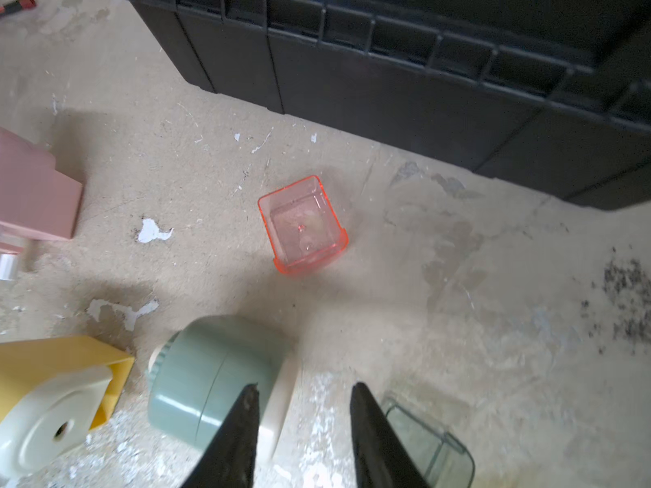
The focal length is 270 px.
Does the yellow sharpener at (15, 400) lie closer than 90mm to the tips of the claw?
Answer: no
